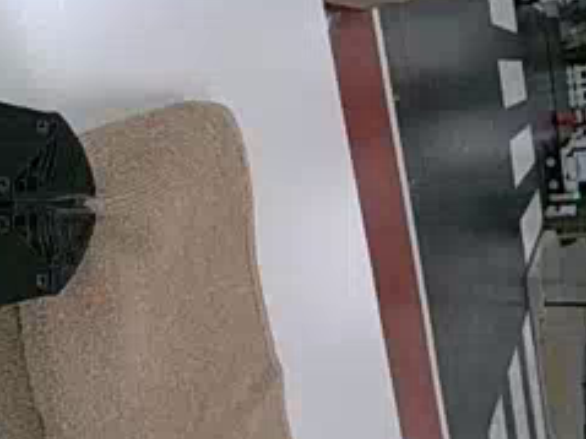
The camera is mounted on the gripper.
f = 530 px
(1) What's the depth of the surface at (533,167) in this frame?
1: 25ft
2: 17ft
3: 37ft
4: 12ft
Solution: 1
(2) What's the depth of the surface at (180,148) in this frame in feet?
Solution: 1ft.
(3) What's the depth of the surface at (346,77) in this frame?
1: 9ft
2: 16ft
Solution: 1
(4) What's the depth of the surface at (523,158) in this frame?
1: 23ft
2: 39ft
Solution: 1
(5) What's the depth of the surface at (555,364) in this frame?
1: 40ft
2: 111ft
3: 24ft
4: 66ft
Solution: 3
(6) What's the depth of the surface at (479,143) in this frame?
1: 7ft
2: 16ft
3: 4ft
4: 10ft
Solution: 2
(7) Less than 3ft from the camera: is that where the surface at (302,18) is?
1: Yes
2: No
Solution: 1
